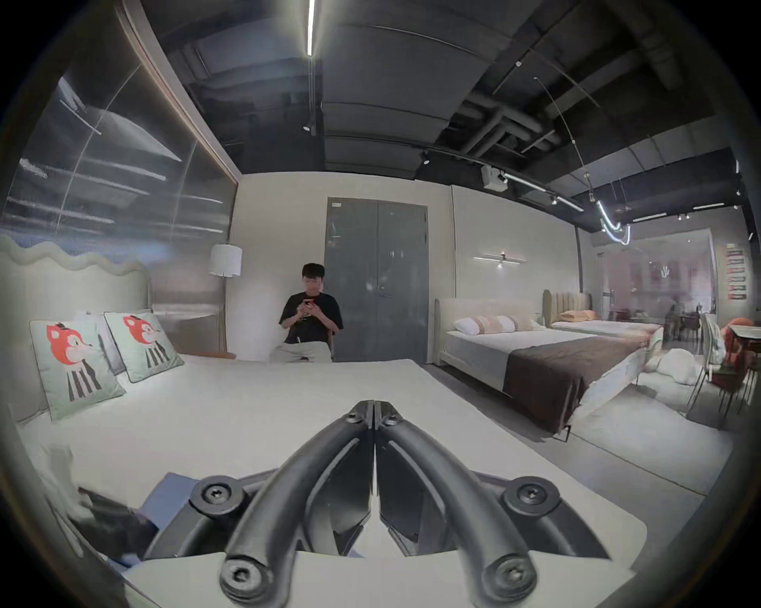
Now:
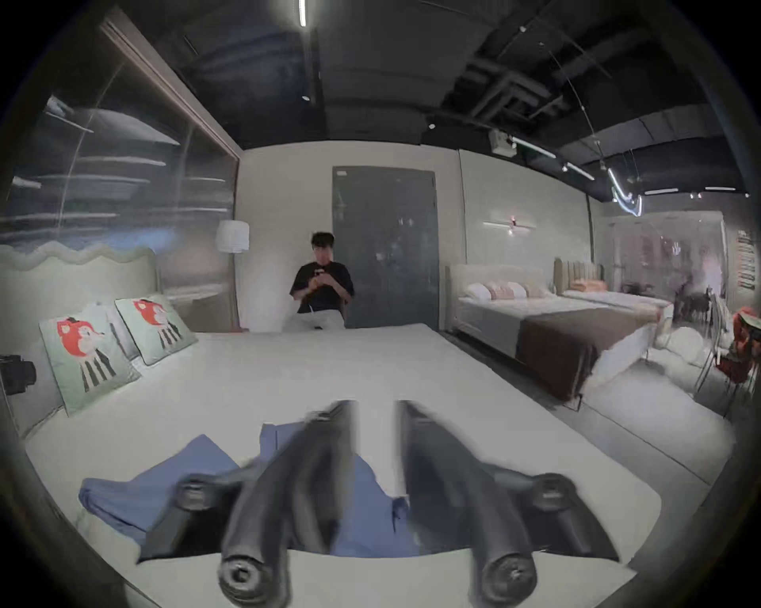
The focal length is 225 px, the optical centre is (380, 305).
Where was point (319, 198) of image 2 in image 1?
[313, 228]
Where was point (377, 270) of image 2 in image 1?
[367, 302]
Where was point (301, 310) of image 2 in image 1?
[288, 340]
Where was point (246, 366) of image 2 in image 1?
[232, 394]
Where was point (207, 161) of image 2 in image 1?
[206, 181]
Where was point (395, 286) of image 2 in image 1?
[384, 319]
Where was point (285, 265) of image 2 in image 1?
[275, 294]
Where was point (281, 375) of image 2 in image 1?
[265, 406]
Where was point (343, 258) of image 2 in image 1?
[333, 288]
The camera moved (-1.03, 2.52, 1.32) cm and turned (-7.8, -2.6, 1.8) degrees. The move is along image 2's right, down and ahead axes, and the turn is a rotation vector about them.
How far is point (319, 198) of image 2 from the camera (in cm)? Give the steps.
Match in image 1: (313, 228)
Lens distortion: too large to triangulate
Estimated depth ≈ 270.9 cm
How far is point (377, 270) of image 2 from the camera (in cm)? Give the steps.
Match in image 1: (367, 302)
Lens distortion: small
Corrected for the turn = (367, 302) rotated by (7.8, 2.6, -1.8) degrees = (377, 271)
Disparity in y = 271 - 270 = 1 px, too small to triangulate
Estimated depth ≈ 297.3 cm
